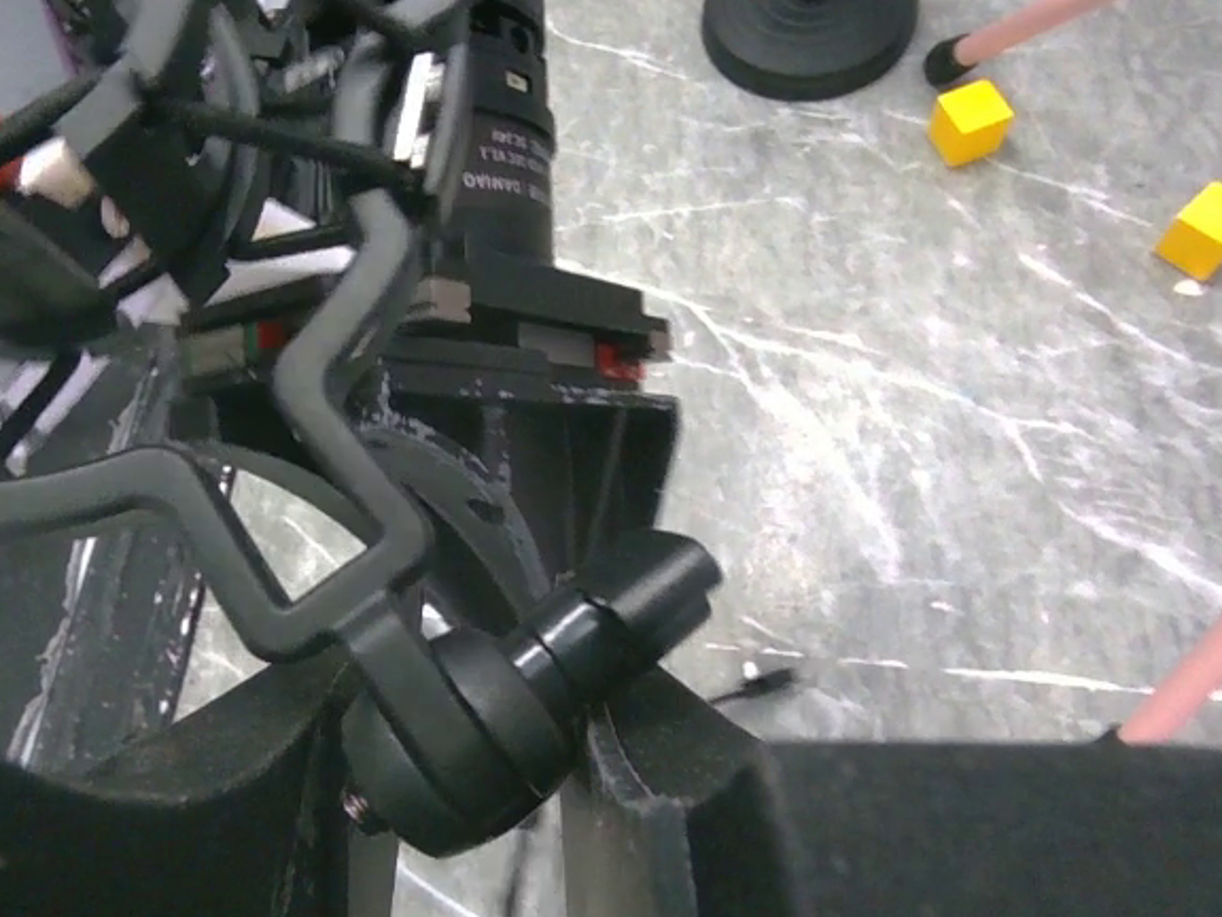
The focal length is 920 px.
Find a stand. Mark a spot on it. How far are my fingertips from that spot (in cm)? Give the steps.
Where the fingertips would meet: at (483, 595), depth ≈ 14.9 cm
Stand: at (805, 32), depth ≈ 47.0 cm
Ahead = object depth − fingertip depth = 47.0 − 14.9 = 32.1 cm
Right of the fingertips ≈ 15.3 cm
Down from the fingertips ≈ -24.8 cm
Total distance = √(ahead² + right² + down²) = √(32.1² + 15.3² + (-24.8)²) = 43.4 cm
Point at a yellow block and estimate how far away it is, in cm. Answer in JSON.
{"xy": [1218, 219], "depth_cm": 38.4}
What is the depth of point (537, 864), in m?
0.37
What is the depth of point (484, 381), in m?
0.17
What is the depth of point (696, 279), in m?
0.45
